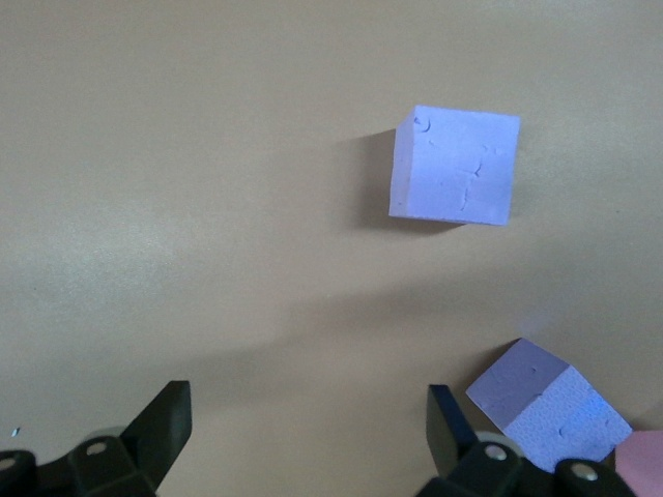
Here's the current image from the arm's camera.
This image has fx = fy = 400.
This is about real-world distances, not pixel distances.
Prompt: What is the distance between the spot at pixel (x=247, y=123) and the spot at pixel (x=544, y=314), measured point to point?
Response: 253 mm

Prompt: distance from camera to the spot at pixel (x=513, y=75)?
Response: 280 mm

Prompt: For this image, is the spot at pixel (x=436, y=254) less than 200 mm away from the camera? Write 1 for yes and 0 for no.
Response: 0

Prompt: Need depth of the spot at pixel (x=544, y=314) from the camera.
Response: 294 mm

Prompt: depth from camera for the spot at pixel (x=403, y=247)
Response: 286 mm

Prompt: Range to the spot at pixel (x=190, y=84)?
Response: 271 mm

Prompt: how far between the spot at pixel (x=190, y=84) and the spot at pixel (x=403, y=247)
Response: 185 mm

